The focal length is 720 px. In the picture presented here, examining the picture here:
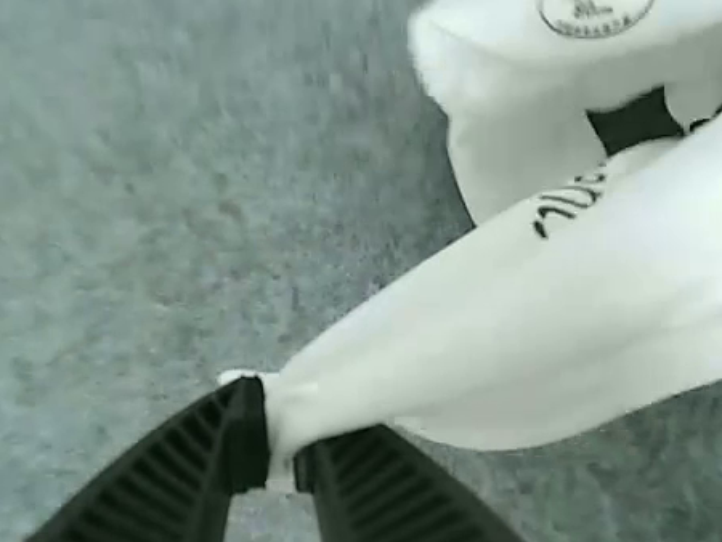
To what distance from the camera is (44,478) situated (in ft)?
0.96

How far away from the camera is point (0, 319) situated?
0.30 metres

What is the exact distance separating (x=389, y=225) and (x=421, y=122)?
4.3 centimetres

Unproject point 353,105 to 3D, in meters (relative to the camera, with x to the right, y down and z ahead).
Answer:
(-0.003, -0.068, 0.297)

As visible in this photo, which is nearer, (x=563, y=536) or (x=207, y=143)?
(x=563, y=536)

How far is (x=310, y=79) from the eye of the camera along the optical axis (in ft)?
0.98

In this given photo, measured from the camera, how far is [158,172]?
0.993ft

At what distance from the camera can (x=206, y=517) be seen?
3.93 inches

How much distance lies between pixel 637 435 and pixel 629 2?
0.16 m

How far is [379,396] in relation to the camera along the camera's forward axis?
121mm

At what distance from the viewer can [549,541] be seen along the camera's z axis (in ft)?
0.88

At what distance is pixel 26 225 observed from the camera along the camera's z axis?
30.7 centimetres

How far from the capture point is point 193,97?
305 millimetres

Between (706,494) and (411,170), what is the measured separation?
0.16 metres

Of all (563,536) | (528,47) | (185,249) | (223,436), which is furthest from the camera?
(185,249)

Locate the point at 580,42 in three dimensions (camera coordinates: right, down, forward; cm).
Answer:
(5.7, -6.0, 19.4)

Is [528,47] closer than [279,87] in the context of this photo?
Yes

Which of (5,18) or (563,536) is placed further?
(5,18)

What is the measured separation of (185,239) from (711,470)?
0.713ft

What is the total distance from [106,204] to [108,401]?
8.3cm

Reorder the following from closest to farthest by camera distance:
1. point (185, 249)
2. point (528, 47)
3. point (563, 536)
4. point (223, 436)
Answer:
point (223, 436) → point (528, 47) → point (563, 536) → point (185, 249)

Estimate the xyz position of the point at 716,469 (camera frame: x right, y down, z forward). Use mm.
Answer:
(126, 71, 266)

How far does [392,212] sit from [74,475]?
0.17m
